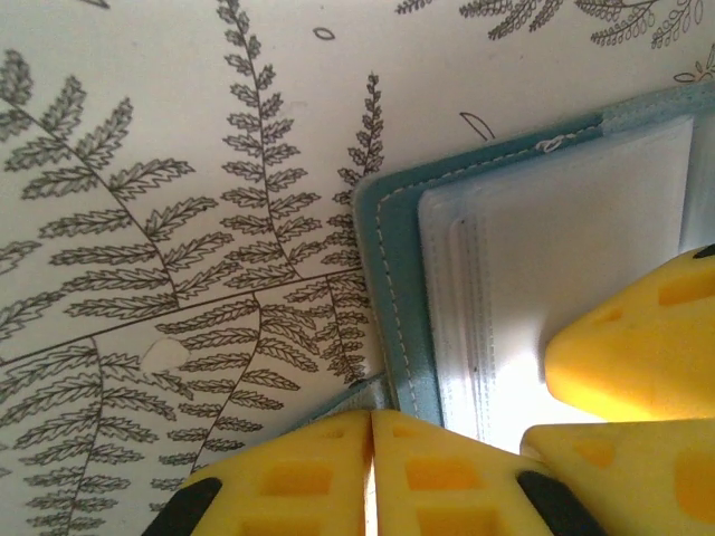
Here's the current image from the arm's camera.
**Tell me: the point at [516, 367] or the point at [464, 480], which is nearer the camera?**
the point at [464, 480]

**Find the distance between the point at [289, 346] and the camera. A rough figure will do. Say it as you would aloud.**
three inches

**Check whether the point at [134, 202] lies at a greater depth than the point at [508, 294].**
no

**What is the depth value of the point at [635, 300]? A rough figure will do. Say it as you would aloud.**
three inches

